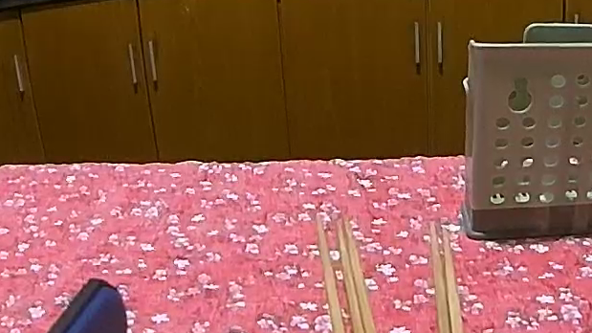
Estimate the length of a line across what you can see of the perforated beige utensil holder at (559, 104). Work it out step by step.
Physical span ~ 15.6 cm
Edge pixels: (559, 234), (564, 23)
Span in the image = sqrt((564 - 559)**2 + (234 - 23)**2) = 211 px
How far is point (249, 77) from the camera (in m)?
1.52
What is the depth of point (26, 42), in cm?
144.2
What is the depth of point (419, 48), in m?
1.52
